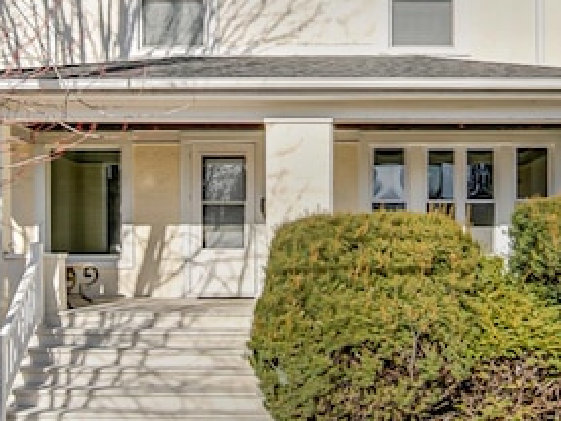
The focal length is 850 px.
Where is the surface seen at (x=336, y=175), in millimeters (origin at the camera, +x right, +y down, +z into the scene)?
(780, -486, 11783)

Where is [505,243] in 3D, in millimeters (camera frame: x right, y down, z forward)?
(3105, 442, 11724)

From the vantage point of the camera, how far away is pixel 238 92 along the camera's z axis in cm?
934

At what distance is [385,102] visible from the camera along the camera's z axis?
9563 mm

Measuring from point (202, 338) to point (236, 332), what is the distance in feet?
1.30

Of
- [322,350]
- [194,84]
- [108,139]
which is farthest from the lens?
[108,139]

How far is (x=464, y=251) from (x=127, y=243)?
6.06 meters

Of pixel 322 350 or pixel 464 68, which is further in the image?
pixel 464 68

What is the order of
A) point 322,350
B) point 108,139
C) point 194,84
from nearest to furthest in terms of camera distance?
point 322,350
point 194,84
point 108,139

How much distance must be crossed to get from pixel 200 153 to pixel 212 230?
3.58 ft

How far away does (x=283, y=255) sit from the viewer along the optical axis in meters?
7.18

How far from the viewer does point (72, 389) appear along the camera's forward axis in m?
9.11

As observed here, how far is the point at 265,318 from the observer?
700 cm

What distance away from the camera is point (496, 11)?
11250mm

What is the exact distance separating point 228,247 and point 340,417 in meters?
5.28

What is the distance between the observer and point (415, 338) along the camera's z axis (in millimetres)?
6751

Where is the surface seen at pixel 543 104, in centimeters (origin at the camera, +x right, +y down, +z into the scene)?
(300, -120, 954)

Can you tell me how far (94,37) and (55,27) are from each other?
0.54 metres

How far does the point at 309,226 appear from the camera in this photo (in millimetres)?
7196

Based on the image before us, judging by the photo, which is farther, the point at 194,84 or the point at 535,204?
the point at 194,84

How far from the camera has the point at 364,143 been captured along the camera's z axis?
11.8 meters

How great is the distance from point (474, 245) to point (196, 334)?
379 cm
